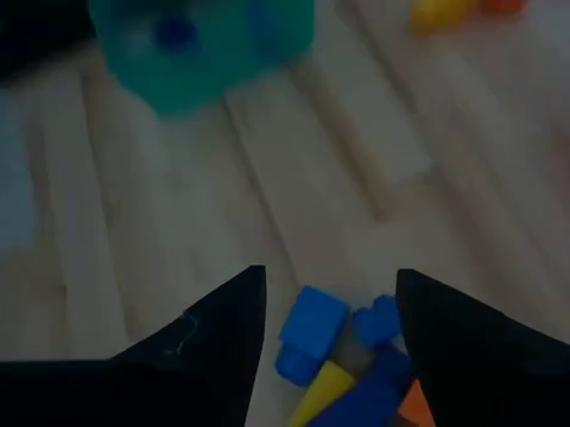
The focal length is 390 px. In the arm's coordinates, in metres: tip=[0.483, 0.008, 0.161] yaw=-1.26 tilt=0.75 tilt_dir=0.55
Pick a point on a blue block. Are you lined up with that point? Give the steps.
Blue block: pixel (375, 319)
Spot straight below the gripper: (364, 325)
Offset right in the picture ~ 0.007 m
Offset up in the picture ~ 0.003 m
Picture right, in the arm's axes = (cos(yaw), sin(yaw)) = (cos(-1.26), sin(-1.26)) = (0.306, -0.952)
Picture up, in the arm's axes = (-sin(yaw), cos(yaw)) = (0.952, 0.306)
Move = offset right * picture right + offset up * picture up = 0.007 * (0.306, -0.952) + 0.003 * (0.952, 0.306) = (0.005, -0.006) m
Goal = tip + move = (0.483, 0.008) + (0.005, -0.006) = (0.488, 0.002) m
Length of the move = sqrt(0.005**2 + (-0.006)**2) = 0.008 m
Lined up (within 0.02 m)? 0.008 < 0.02, so yes
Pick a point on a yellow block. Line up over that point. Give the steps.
Yellow block: pixel (334, 381)
Spot straight below the gripper: (364, 325)
Offset right in the picture ~ -0.021 m
Offset up in the picture ~ -0.033 m
Picture right, in the arm's axes = (cos(yaw), sin(yaw)) = (cos(-1.26), sin(-1.26)) = (0.306, -0.952)
Picture up, in the arm's axes = (-sin(yaw), cos(yaw)) = (0.952, 0.306)
Move = offset right * picture right + offset up * picture up = -0.021 * (0.306, -0.952) + (-0.033) * (0.952, 0.306) = (-0.038, 0.010) m
Goal = tip + move = (0.483, 0.008) + (-0.038, 0.010) = (0.445, 0.018) m
Length of the move = sqrt((-0.038)**2 + 0.010**2) = 0.039 m
Lined up already (within 0.02 m)? 0.039 >= 0.02, so no
